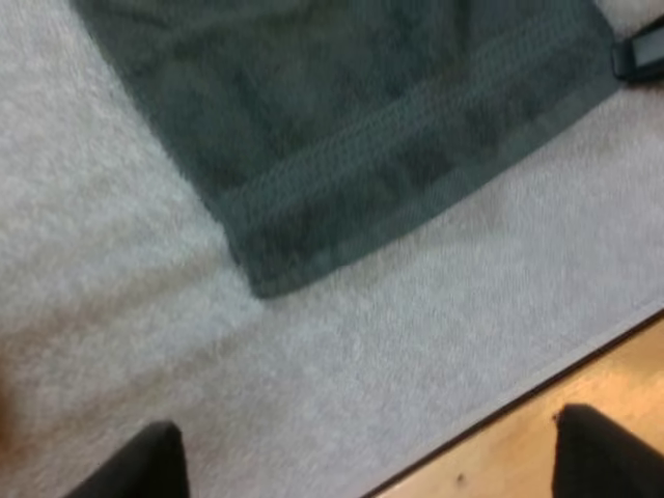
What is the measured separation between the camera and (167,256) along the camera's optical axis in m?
0.33

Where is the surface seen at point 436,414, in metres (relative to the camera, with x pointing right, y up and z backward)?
(0.052, -0.088, -0.361)

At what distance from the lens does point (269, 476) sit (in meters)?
0.33

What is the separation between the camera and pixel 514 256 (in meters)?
0.39

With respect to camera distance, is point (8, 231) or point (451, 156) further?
point (451, 156)

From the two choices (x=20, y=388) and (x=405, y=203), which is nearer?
(x=20, y=388)

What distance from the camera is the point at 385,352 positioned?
0.36 meters

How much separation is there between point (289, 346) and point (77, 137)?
15.6 cm

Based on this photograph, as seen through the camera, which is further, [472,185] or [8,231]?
[472,185]

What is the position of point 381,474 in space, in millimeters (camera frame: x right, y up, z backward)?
(20, -117, -348)

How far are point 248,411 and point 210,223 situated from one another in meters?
0.10

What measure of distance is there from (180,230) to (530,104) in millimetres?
228

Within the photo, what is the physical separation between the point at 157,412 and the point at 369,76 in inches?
8.72

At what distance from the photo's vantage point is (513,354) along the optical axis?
377mm

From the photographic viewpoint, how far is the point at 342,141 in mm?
365

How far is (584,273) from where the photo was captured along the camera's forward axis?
396mm

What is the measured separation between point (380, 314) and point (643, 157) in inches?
8.20

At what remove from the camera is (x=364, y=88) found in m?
0.37

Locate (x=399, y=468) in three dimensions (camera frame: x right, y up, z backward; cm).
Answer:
(3.0, -11.5, -35.1)

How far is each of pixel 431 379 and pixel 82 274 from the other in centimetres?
19.6

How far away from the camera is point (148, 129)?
339 millimetres
